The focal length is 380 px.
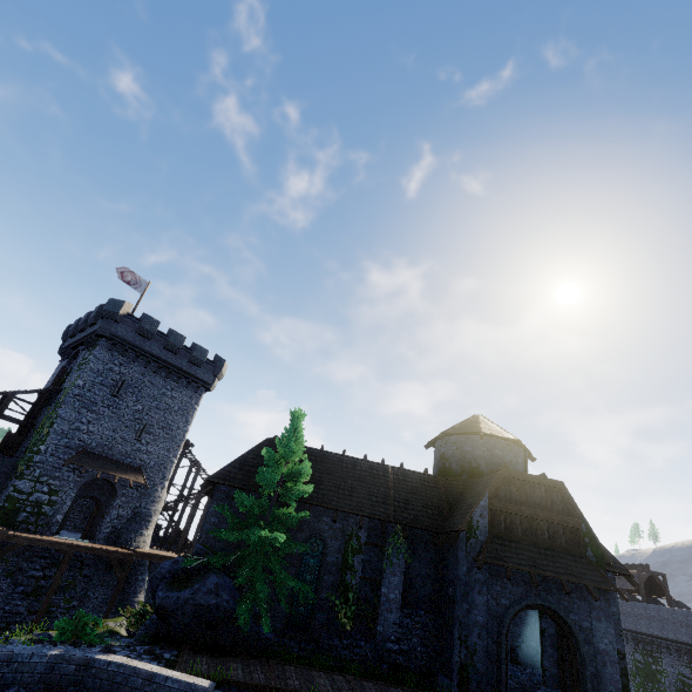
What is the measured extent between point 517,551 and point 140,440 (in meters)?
28.0

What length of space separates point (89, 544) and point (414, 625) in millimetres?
21884

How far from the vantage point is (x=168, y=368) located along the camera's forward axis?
109 feet

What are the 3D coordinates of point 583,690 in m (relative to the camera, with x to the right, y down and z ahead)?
(9.12, 13.28, 14.23)

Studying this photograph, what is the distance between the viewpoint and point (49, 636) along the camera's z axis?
17.6m

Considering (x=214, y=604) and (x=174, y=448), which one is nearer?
(x=214, y=604)

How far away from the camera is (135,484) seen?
29.4 m

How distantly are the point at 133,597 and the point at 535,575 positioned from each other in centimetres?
2737

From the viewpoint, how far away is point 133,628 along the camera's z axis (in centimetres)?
2048

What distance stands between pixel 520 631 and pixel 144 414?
101ft

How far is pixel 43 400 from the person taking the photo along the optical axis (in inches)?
1135

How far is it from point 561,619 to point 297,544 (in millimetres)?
11419

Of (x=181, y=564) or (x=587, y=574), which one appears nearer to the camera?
(x=181, y=564)

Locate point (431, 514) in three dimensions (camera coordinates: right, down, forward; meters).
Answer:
(4.46, 8.91, 19.58)

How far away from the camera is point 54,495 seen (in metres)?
25.4

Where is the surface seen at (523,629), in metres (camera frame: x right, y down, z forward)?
(10.65, 17.07, 22.26)

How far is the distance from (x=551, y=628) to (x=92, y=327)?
122 feet

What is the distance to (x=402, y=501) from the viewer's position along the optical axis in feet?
65.3

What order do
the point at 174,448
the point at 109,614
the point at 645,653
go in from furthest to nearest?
the point at 645,653, the point at 174,448, the point at 109,614

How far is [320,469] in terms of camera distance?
813 inches

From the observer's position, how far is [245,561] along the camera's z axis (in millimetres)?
15551

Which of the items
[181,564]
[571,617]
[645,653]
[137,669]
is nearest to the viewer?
[137,669]

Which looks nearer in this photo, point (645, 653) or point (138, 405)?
point (138, 405)
